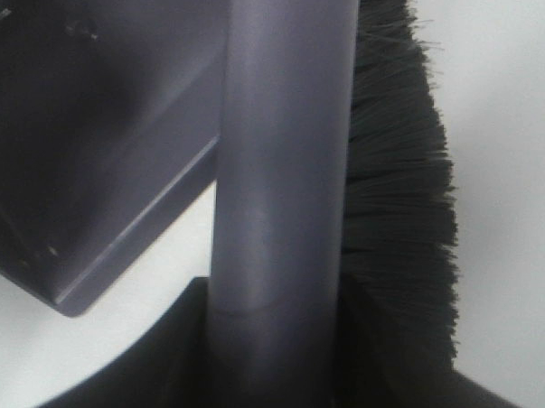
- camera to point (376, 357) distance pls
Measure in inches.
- Estimated at 3.2 inches.
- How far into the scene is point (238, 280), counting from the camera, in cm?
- Depth: 9.6 centimetres.
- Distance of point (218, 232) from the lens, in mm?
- Around 102 millimetres.
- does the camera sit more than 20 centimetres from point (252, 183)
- no
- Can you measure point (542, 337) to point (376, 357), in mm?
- 107 millimetres or so.
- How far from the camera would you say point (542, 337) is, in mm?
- The depth is 157 millimetres.
